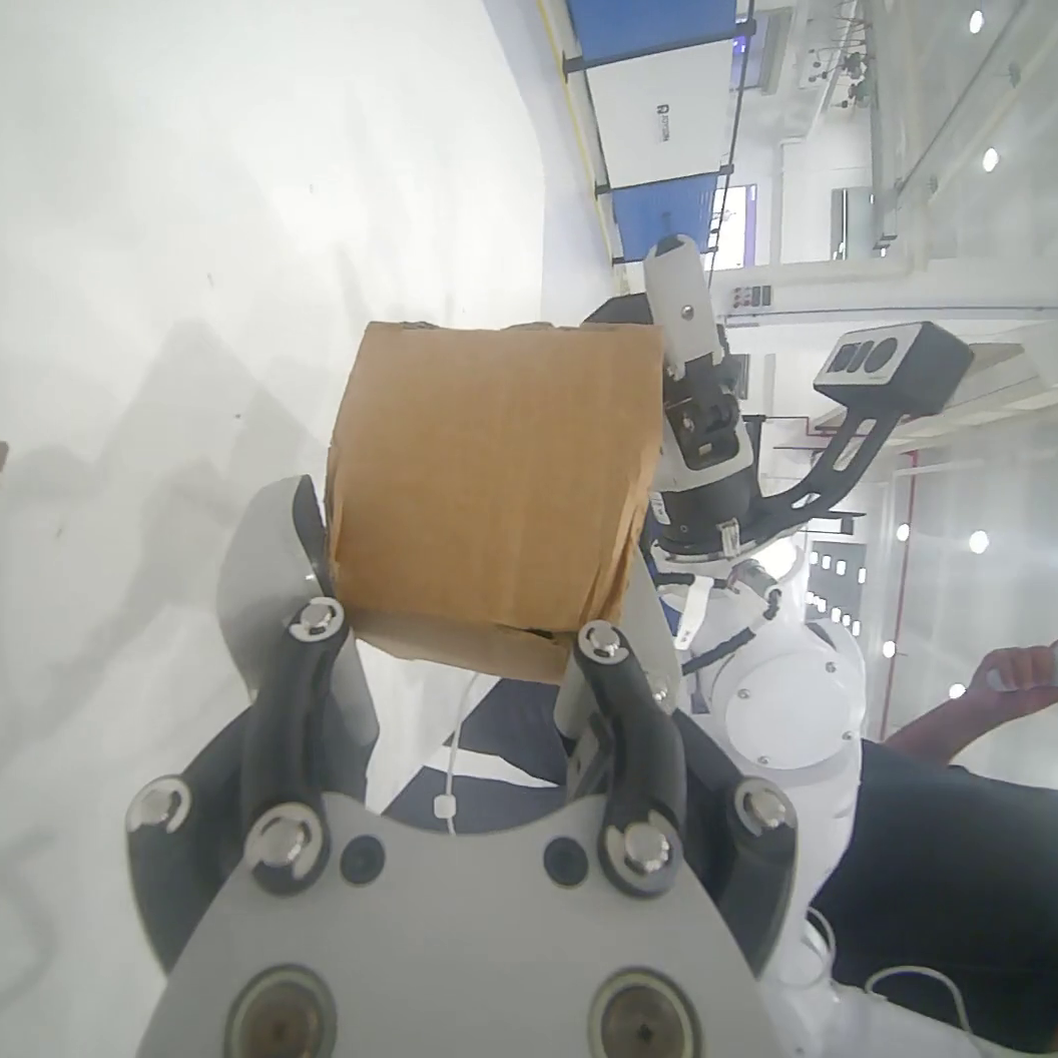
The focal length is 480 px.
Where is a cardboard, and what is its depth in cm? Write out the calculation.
Position in the image: (490, 464)
Opposite edges: (485, 672), (499, 331)
Size in the image = sqrt((499 - 485)^2 + (672 - 331)^2) = 341 px
Actual size ≈ 8.6 cm
Depth = focal length * actual size / size in the image = 480 * 8.6 / 341 = 12.1 cm
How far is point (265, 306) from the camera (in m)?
0.190
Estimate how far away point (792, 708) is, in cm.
25.5
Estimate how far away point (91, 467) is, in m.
0.135
